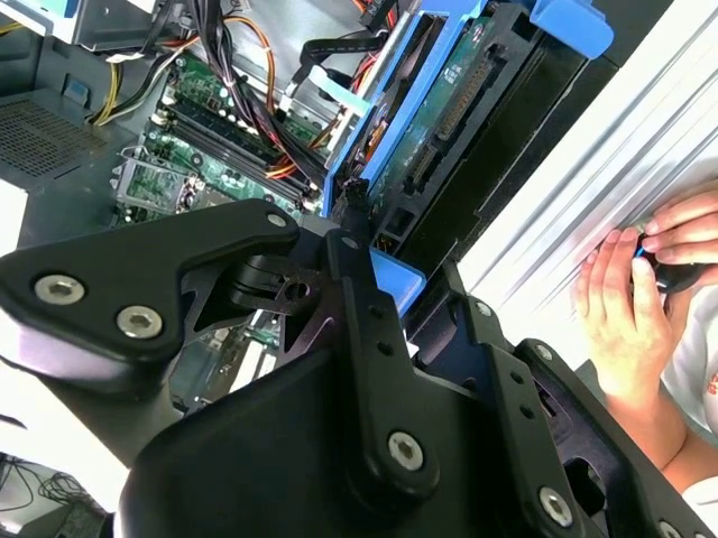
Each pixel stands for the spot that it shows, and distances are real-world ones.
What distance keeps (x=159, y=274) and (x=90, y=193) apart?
36.5cm

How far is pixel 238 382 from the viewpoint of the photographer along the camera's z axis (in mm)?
457

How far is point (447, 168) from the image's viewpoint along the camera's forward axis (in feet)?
0.413

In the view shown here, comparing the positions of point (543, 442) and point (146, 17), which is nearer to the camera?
point (543, 442)

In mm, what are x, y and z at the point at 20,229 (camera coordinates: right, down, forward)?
(-234, -26, 307)

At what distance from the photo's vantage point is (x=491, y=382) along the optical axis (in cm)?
8.9

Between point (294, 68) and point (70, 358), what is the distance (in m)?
0.376

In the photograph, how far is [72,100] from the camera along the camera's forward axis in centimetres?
40.4

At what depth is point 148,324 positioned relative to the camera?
0.219ft

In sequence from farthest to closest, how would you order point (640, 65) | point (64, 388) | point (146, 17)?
point (640, 65), point (146, 17), point (64, 388)

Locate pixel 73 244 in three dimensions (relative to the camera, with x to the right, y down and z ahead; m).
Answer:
(-0.047, -0.004, 0.072)

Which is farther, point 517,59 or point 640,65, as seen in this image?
point 640,65

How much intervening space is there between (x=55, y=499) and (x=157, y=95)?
7.262 feet

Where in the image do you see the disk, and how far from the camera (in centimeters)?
(432, 124), 12.2 centimeters

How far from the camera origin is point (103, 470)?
60 millimetres

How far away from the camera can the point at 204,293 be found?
0.096 m

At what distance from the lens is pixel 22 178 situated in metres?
0.296

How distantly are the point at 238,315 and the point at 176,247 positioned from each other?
0.091 ft
